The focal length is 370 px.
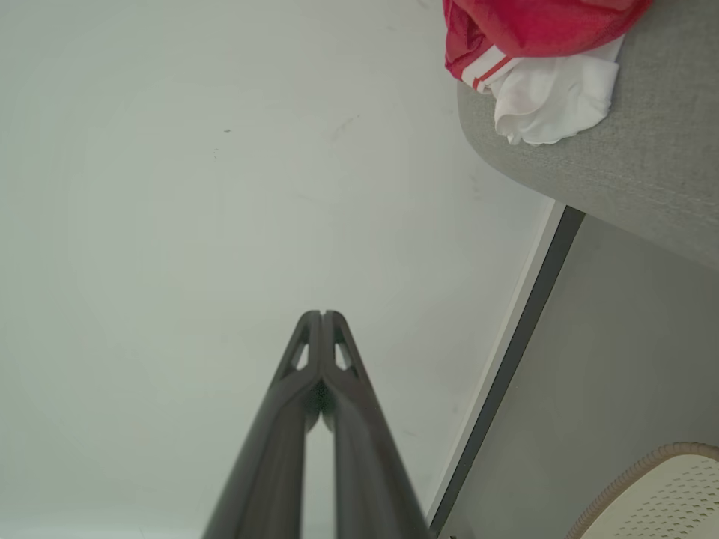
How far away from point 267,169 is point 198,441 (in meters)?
0.614

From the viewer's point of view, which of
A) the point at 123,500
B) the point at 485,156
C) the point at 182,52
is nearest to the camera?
the point at 485,156

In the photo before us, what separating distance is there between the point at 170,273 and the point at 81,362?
275 mm

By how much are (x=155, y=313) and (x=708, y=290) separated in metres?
0.814

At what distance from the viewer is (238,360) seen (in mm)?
684

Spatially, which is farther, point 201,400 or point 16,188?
point 201,400

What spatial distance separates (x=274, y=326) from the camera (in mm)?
664

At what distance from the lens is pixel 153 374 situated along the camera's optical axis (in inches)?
26.37

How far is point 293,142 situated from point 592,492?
72.2 cm

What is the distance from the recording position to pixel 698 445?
0.322 metres

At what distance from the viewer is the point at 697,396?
458 mm

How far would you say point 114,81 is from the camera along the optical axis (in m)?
0.477

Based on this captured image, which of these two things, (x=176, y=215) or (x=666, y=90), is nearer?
(x=666, y=90)

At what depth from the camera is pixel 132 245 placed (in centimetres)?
56.6

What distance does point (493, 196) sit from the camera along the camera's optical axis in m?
0.623

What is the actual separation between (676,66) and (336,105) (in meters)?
0.430

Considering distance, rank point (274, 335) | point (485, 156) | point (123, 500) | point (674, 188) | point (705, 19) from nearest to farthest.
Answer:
point (705, 19)
point (674, 188)
point (485, 156)
point (274, 335)
point (123, 500)

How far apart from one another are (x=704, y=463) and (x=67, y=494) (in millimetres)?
1176

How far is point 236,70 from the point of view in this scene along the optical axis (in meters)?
0.496

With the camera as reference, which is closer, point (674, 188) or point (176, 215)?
point (674, 188)

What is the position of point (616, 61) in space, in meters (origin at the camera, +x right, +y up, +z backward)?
(0.127, 0.104, -0.195)

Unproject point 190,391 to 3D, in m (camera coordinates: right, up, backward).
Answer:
(-0.348, -0.249, -0.698)

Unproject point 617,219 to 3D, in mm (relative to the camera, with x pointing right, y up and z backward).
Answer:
(169, 32, -255)
